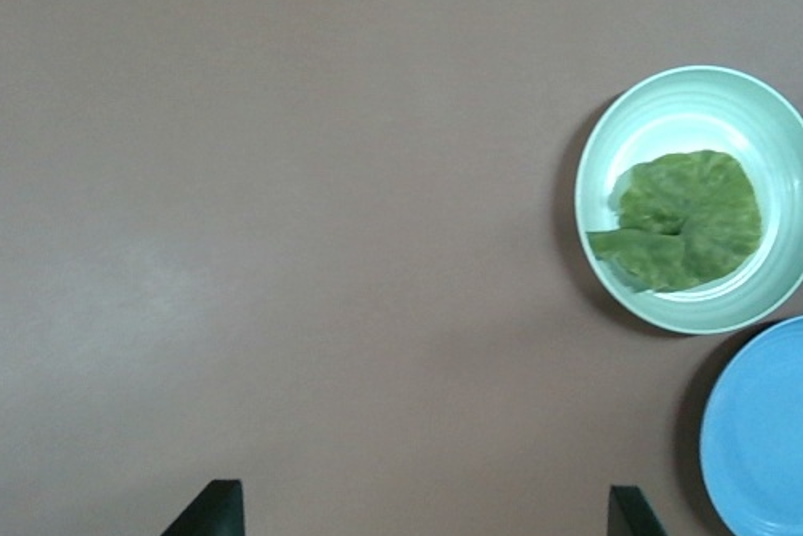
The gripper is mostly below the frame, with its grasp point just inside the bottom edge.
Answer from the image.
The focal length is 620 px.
**Question:** What's the tool-frame vertical offset between the gripper's line and the mint-green plate located at [687, 109]?
[a] 16.6 cm up
[b] 16.6 cm down
**Answer:** [a] 16.6 cm up

**Question:** Q: in the tool frame, how should the end effector translate to align with the lettuce located at [690, 221]?
[a] 18.1 cm to the left / 8.0 cm down
[b] 18.1 cm to the right / 8.0 cm up
[c] 18.1 cm to the left / 8.0 cm up
[d] 18.1 cm to the right / 8.0 cm down
**Answer:** [b] 18.1 cm to the right / 8.0 cm up

**Question:** Could you work out how far sideways the hand must move to line up with the mint-green plate located at [687, 109]?
[a] 18.0 cm to the left
[b] 18.0 cm to the right
**Answer:** [b] 18.0 cm to the right

**Question:** remaining TCP advance to the lettuce located at [690, 221]?
[a] 63.6 cm
[b] 31.7 cm
**Answer:** [b] 31.7 cm

**Question:** After going 10 cm forward, am I still short of the mint-green plate located at [687, 109]?
[a] Yes
[b] No
**Answer:** [a] Yes

